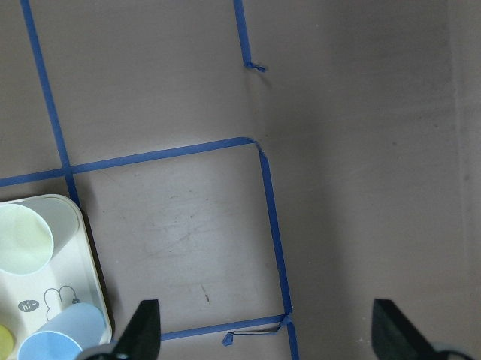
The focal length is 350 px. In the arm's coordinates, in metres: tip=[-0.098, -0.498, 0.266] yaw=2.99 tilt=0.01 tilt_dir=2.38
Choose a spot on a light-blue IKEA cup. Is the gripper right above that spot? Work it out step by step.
Light-blue IKEA cup: pixel (76, 330)
Where the gripper would land: (251, 200)
Offset right in the picture ≈ -0.199 m
Offset up in the picture ≈ -0.133 m
Picture right, in the arm's axes = (cos(yaw), sin(yaw)) = (cos(2.99), sin(2.99)) = (-0.989, 0.151)
Picture up, in the arm's axes = (-sin(yaw), cos(yaw)) = (-0.151, -0.989)
Move = offset right × picture right + offset up × picture up = -0.199 × (-0.989, 0.151) + (-0.133) × (-0.151, -0.989) = (0.217, 0.101) m
Goal = tip + move = (-0.098, -0.498) + (0.217, 0.101) = (0.119, -0.397) m
Length of the move = √(0.217² + 0.101²) = 0.239 m
Lined up (within 0.02 m)? 0.239 ≥ 0.02, so no
